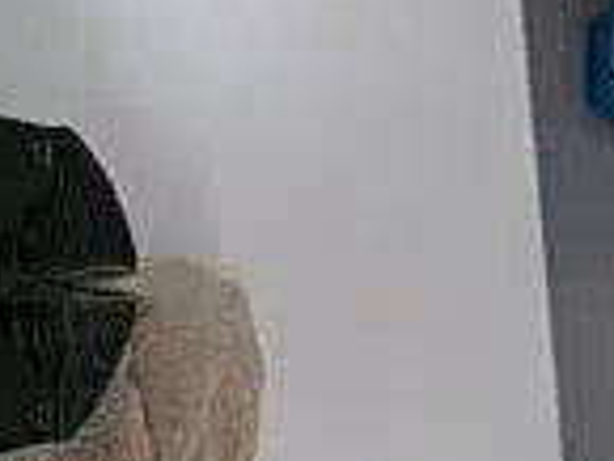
How far is the point at column 561, row 171 beyond the point at column 158, row 319 as seen from the camera? Answer in cm. Return JSON. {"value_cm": 150.7}
How far is the point at column 489, row 277 beyond the point at column 226, row 196 as seen from the camera? Answer in cm. Return JSON. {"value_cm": 7.9}
Estimate the distance from the camera to the point at column 209, row 255. Answer in cm. Return JSON. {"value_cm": 31.3}
